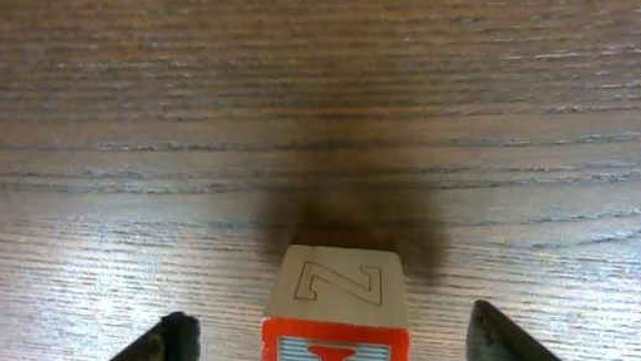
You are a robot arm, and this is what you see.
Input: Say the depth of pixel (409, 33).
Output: Roughly 88 millimetres
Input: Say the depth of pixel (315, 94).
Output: Roughly 95 millimetres
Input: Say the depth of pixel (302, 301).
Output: Roughly 83 millimetres
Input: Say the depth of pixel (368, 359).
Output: Roughly 79 millimetres
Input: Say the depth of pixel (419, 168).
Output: Roughly 98 millimetres
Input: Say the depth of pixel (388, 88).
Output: Roughly 93 millimetres
